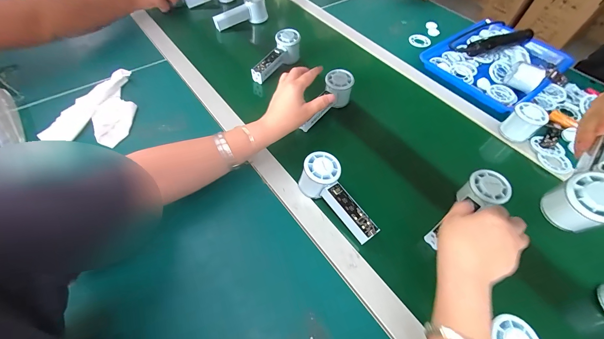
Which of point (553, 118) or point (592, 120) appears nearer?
point (592, 120)

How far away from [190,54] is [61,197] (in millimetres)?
656

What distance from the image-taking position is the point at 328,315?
0.344m

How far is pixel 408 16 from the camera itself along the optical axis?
0.806 metres

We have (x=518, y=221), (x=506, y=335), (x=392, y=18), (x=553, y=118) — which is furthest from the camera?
(x=392, y=18)

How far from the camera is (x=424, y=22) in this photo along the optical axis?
0.797m

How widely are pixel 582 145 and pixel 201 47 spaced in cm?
87.0

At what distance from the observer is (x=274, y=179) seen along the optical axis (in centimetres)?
46.4

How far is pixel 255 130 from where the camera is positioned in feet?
1.456

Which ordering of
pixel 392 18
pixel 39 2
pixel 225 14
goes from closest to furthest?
pixel 39 2 < pixel 225 14 < pixel 392 18

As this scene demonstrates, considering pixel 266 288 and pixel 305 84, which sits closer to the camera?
pixel 266 288

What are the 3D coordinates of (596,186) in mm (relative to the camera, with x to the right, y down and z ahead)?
(318, 18, 293)

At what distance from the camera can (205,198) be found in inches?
16.39

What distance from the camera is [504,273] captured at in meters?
0.292

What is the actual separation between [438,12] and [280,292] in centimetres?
87.1

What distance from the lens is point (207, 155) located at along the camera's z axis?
0.413 metres

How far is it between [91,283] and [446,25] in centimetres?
99.6

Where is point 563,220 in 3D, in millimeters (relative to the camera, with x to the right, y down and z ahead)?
(311, 61, 322)

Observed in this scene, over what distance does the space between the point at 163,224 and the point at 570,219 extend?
52.1cm

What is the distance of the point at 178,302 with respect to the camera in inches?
13.80

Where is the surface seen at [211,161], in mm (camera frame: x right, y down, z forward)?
(-140, -12, 418)

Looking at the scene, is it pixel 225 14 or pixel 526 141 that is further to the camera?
pixel 225 14

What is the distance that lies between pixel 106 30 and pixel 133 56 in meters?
0.098
